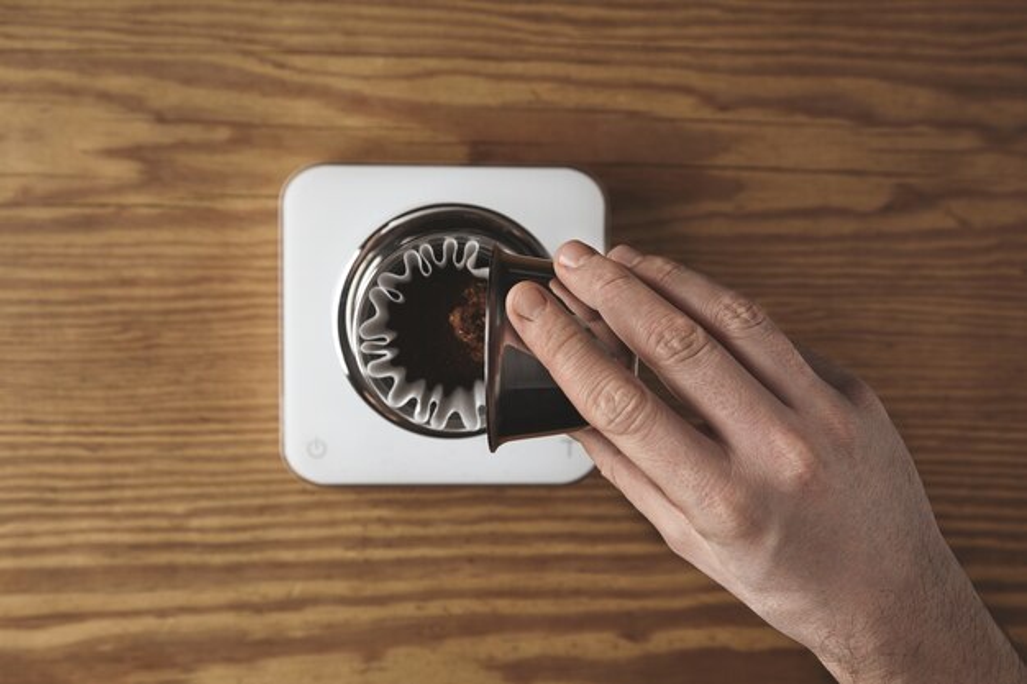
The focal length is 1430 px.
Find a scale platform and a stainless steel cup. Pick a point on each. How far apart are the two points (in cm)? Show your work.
Scale platform: pixel (314, 305), depth ≈ 67.1 cm
Stainless steel cup: pixel (519, 368), depth ≈ 54.4 cm
Difference across the image ≈ 10.0 cm
Depth difference = 67.1 − 54.4 = 12.7 cm
Distance = √(difference across the image² + depth difference²) = √(10.0² + 12.7²) = 16.2 cm
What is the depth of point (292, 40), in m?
0.685
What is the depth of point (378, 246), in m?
0.665
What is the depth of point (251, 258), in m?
0.686
